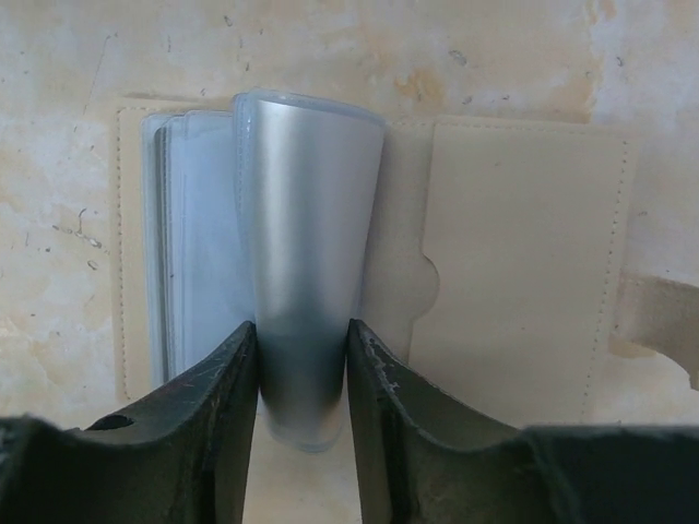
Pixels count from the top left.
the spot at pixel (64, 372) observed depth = 163 mm
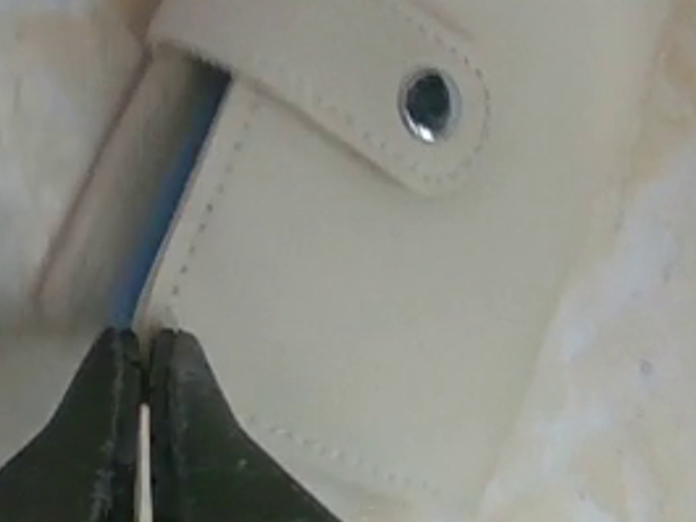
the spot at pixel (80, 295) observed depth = 155 mm
